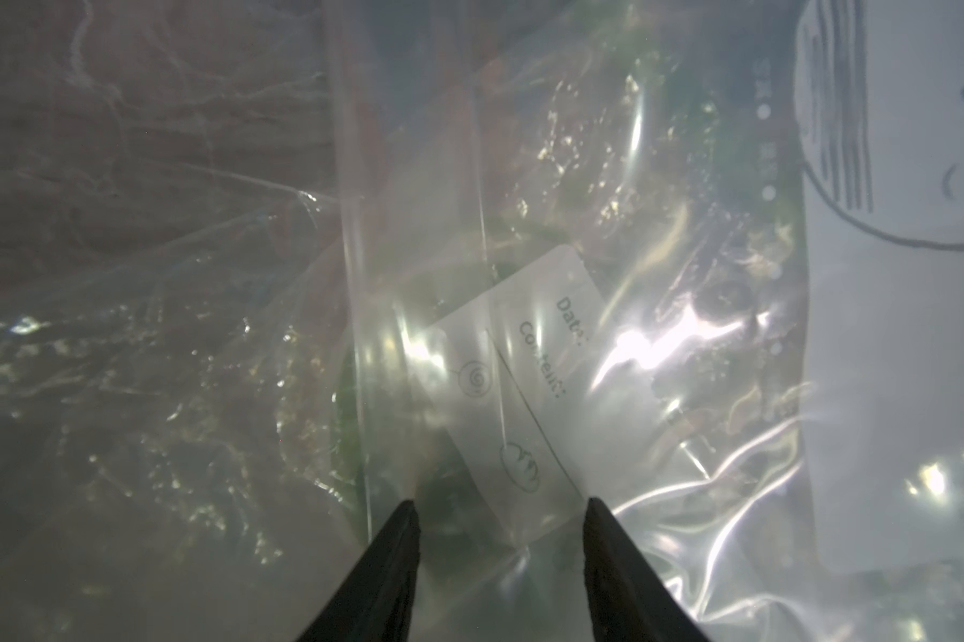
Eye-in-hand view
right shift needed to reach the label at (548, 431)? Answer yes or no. yes
